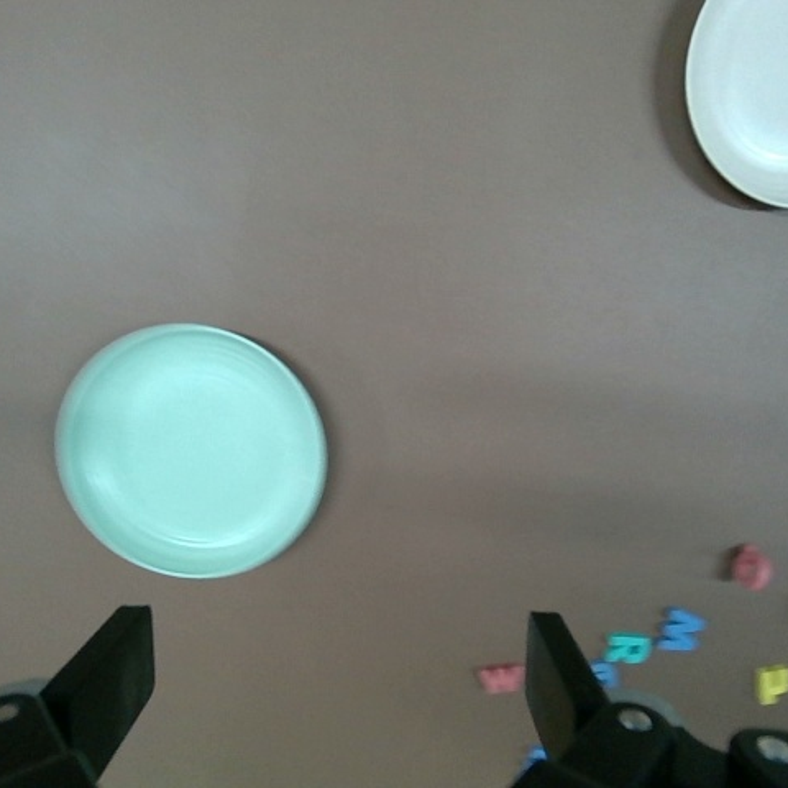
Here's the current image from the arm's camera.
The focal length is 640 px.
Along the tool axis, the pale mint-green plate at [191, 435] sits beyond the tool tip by thirty-four centimetres.
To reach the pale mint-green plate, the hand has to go left.
